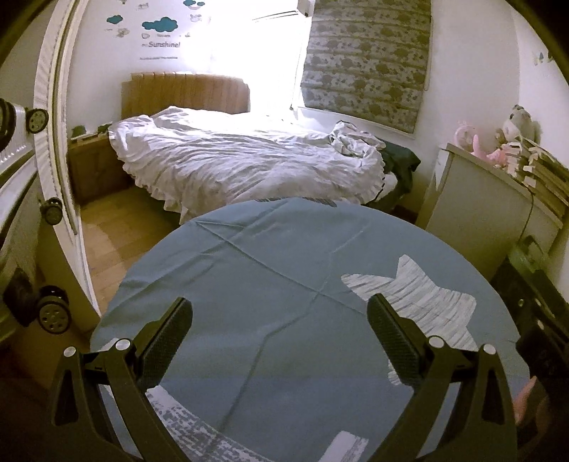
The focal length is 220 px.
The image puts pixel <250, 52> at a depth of 2.041 m.
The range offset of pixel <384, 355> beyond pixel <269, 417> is 0.050 m.
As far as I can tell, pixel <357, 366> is 0.157 m from the camera.
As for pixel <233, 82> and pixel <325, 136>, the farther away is pixel <233, 82>.
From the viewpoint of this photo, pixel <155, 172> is 0.961 m away.
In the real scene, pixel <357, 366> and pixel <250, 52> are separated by 3.142 m, point to point.
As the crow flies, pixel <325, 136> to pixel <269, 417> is 1.773 m.
